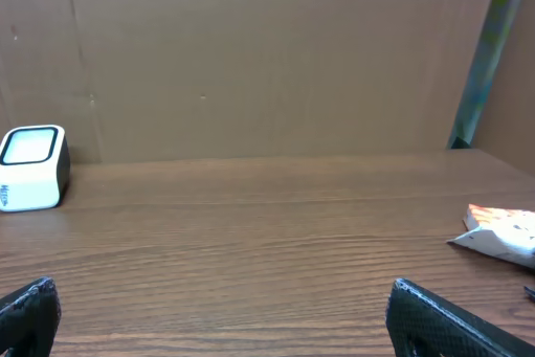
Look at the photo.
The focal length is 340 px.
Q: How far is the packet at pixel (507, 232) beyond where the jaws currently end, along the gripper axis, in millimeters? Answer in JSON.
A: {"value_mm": 231}
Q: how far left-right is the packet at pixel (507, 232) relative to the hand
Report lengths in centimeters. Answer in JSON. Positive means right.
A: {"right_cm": 30.5}
